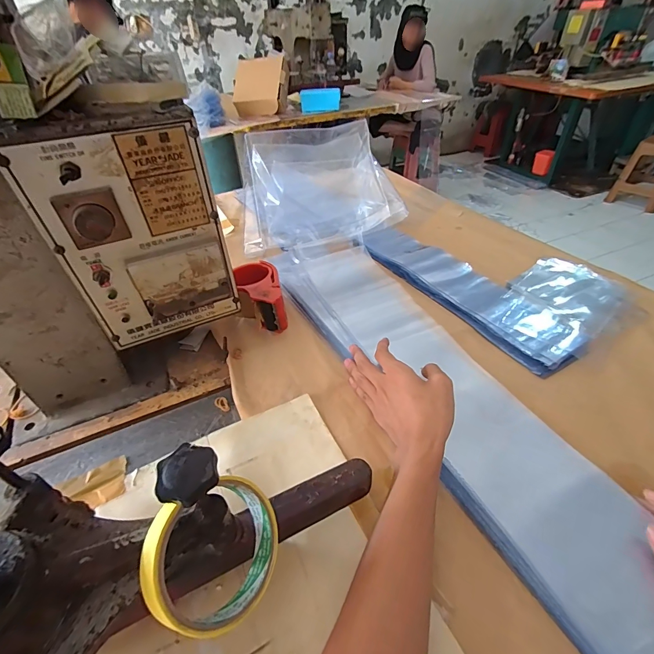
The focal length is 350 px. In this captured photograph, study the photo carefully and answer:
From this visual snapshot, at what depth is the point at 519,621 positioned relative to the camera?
26.6cm

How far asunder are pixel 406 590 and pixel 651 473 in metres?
0.291

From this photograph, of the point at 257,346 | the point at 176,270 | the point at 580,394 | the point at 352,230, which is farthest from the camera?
the point at 352,230

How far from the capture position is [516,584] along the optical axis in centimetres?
28.4

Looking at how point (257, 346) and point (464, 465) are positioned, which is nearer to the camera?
point (464, 465)

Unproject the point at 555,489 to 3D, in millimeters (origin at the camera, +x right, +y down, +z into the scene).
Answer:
(209, 149, 318)

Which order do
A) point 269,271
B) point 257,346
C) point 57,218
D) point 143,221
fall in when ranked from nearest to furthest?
point 57,218 → point 143,221 → point 257,346 → point 269,271

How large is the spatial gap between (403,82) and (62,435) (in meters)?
2.728

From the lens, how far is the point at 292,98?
2.092m

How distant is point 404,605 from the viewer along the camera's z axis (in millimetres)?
238

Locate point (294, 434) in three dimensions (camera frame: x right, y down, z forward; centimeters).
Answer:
(-3.7, 12.2, 39.5)

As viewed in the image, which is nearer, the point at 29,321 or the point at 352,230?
the point at 29,321

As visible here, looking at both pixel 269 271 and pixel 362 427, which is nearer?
pixel 362 427

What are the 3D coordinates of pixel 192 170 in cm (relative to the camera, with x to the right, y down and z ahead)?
(-12.9, -15.0, 33.4)

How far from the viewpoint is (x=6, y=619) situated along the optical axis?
0.573 feet

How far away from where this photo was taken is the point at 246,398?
17.10 inches

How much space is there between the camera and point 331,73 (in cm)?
202.3

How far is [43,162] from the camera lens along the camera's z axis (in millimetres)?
278

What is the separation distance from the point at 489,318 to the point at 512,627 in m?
0.366

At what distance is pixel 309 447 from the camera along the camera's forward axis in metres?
0.385

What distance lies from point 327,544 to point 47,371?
0.365 m

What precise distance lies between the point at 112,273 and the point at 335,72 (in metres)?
2.218

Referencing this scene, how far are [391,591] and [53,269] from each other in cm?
41.1
